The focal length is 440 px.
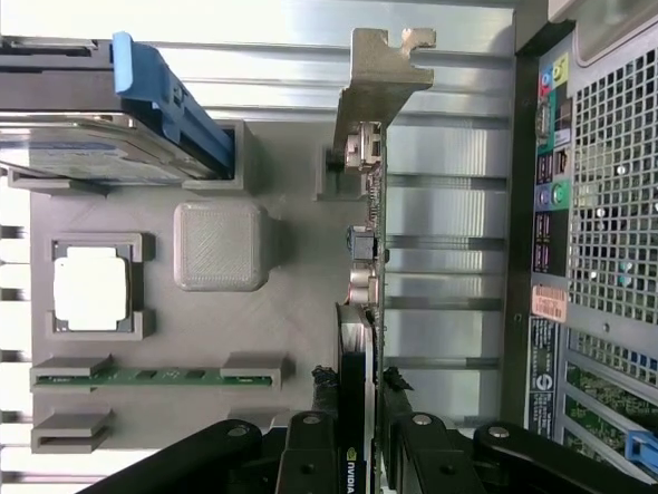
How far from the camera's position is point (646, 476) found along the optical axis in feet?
0.572

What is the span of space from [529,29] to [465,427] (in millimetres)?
252

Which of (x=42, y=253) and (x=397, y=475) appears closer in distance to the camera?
(x=397, y=475)

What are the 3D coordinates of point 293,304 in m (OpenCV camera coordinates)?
(-0.022, 0.037, 0.282)

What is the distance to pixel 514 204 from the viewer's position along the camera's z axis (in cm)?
27.0

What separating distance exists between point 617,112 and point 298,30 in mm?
190

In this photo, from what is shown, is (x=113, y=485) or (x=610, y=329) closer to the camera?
(x=113, y=485)

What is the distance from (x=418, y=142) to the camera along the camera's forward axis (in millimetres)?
285

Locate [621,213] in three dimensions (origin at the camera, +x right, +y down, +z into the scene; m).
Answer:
(0.131, -0.015, 0.192)

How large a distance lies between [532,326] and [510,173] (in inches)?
3.82

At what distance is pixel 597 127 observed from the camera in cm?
21.0

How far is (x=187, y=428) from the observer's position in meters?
0.280

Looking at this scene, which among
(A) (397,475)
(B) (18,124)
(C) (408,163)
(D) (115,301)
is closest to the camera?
(A) (397,475)

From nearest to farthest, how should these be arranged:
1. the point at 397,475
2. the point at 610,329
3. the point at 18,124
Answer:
the point at 397,475 → the point at 18,124 → the point at 610,329

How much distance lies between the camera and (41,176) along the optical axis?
0.776 ft

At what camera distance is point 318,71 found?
283mm

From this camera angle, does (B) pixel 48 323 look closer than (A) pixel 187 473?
No

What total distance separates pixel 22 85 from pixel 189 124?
5.6 cm

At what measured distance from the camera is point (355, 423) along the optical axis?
5.39 inches

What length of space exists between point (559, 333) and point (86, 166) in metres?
0.283

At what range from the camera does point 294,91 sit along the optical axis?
11.16 inches

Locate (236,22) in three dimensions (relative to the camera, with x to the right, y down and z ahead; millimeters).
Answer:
(-59, -144, 282)

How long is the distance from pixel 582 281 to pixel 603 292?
0.048 feet
